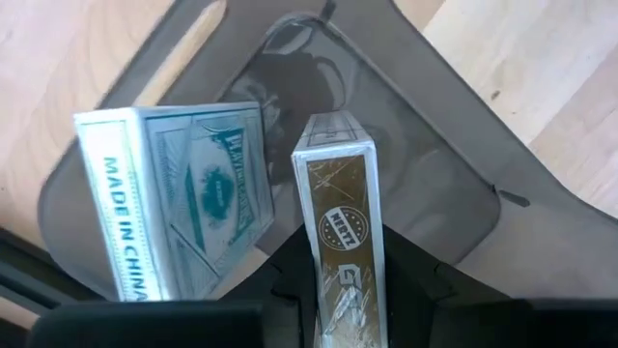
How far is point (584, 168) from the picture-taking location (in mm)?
192

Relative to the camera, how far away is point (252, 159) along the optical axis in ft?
0.481

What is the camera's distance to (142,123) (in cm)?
7.6

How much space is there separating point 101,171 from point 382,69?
0.138 meters

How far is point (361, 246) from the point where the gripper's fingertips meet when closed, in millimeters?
32

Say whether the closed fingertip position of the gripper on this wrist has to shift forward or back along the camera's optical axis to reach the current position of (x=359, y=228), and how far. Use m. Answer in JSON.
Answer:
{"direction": "back", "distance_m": 0.033}

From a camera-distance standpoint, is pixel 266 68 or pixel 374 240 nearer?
pixel 374 240

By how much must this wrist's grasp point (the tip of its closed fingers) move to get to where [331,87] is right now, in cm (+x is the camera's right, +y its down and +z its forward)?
(0.0, -6.6, 5.4)

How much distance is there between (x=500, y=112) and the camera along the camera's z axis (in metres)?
0.178

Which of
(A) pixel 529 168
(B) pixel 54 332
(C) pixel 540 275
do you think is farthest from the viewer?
(C) pixel 540 275

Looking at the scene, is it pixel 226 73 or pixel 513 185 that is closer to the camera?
pixel 226 73

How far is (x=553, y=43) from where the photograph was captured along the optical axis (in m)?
0.170

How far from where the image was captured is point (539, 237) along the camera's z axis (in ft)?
0.667

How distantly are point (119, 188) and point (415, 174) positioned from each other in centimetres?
14.9

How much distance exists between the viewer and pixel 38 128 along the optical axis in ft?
0.525

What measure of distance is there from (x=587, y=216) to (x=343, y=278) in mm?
211

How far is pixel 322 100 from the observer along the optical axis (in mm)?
165

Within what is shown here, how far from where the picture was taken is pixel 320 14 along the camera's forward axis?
15.5 cm

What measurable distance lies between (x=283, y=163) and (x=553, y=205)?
174mm

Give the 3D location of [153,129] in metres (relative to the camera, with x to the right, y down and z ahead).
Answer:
(-0.040, -0.012, 0.079)

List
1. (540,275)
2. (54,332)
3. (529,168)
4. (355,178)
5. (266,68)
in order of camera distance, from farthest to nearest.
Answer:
1. (540,275)
2. (529,168)
3. (266,68)
4. (355,178)
5. (54,332)

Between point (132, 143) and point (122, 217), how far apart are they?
0.79 inches

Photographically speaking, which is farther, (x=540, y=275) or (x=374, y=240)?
(x=540, y=275)

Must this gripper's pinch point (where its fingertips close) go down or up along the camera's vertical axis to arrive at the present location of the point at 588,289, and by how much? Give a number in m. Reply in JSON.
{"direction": "down", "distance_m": 0.060}

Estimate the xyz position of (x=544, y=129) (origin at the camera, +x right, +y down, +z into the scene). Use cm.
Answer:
(13.8, -2.9, 18.3)

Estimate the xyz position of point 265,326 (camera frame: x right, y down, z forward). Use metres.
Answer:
(-0.005, 0.017, 0.036)

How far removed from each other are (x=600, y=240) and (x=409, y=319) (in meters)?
0.222
